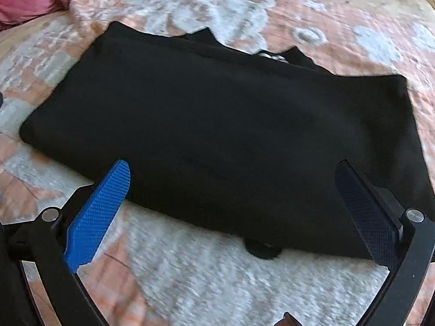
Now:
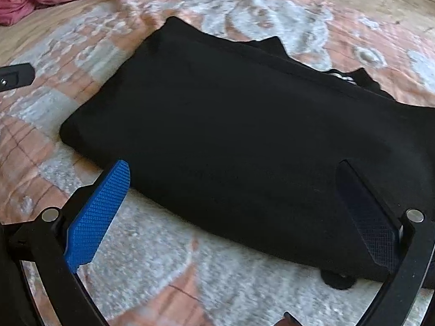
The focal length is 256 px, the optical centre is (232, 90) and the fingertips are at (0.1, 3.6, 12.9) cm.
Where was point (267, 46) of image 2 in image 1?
[198, 37]
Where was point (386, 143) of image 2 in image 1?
[319, 114]
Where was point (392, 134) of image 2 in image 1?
[324, 105]
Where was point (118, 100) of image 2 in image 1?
[64, 98]
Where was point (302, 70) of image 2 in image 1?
[233, 55]
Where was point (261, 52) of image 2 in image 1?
[193, 43]
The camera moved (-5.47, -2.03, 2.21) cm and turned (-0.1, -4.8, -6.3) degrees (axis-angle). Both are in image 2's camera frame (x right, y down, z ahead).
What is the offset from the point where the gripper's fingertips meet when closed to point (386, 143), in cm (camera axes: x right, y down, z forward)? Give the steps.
Match in image 1: (319, 114)
Lens distortion: too large to triangulate
Estimated depth ≈ 21.7 cm
Right of the camera ≈ 15.4 cm
Down from the camera ≈ 5.2 cm
Offset = (right, down, depth) - fingertips = (15.4, 5.2, 21.7) - (0.1, 3.6, 12.9) = (15.3, 1.6, 8.8) cm
Is that point where the fingertips would close? no
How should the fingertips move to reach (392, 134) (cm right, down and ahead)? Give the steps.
Match in image 1: (324, 105)
Lens distortion: too large to triangulate
Estimated depth ≈ 23.4 cm
Right of the camera ≈ 17.3 cm
Down from the camera ≈ 4.7 cm
Offset = (right, down, depth) - fingertips = (17.3, 4.7, 23.4) - (0.1, 3.6, 12.9) = (17.2, 1.1, 10.5) cm
Is that point where the fingertips would close? no
